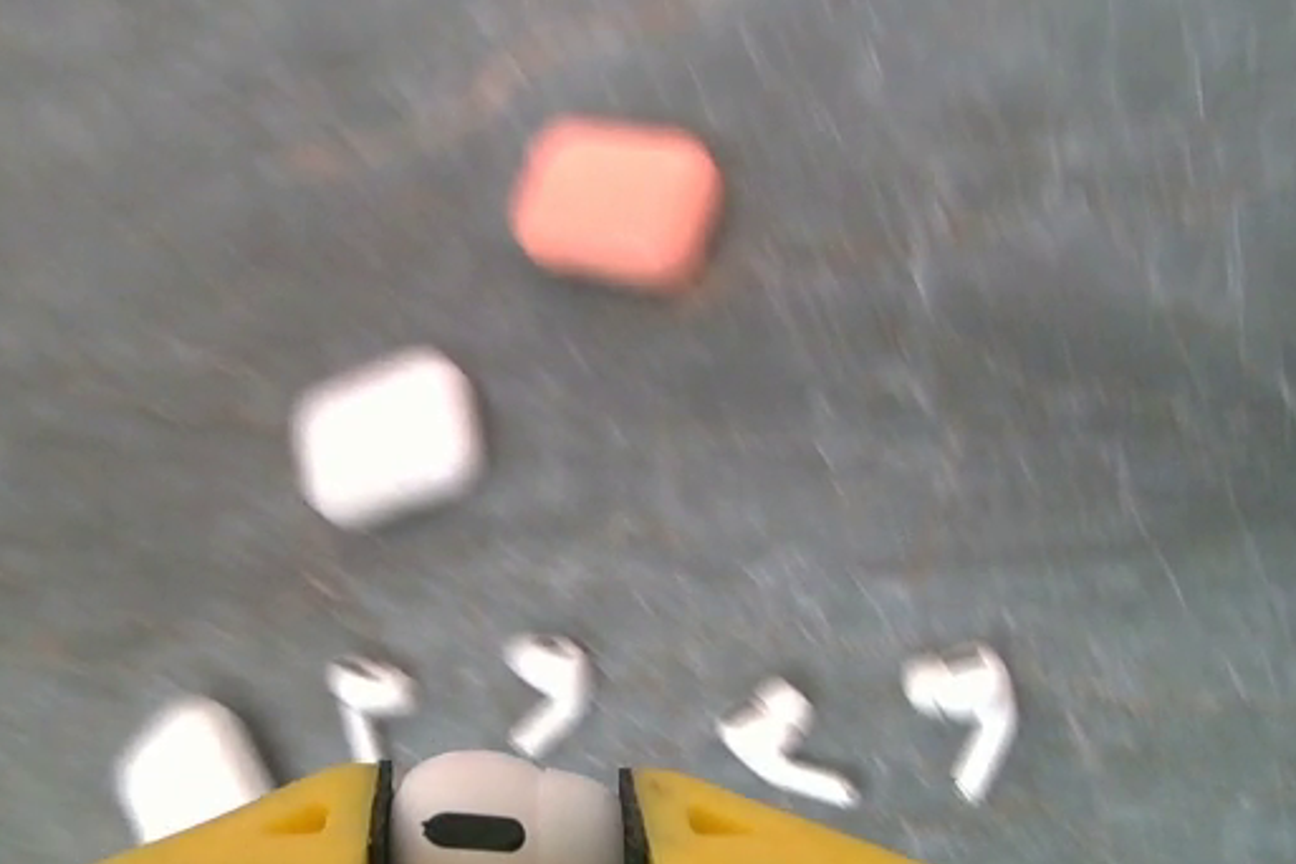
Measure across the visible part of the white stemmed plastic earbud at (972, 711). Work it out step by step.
Physical size ~ 2.7 cm
Opposite edges: (941, 655), (1001, 763)
Size in the image = sqrt((1001 - 941)**2 + (763 - 655)**2) = 124 px
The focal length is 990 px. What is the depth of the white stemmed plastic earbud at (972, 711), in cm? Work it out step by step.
Depth = focal length * physical size / size in the image = 990 * 2.7 / 124 = 21.6 cm
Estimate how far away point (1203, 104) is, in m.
0.242
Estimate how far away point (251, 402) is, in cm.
35.3
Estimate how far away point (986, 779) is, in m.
0.223
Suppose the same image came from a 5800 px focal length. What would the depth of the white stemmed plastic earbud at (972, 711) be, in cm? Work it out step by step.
Depth = focal length * physical size / size in the image = 5800 * 2.7 / 124 = 126.3 cm
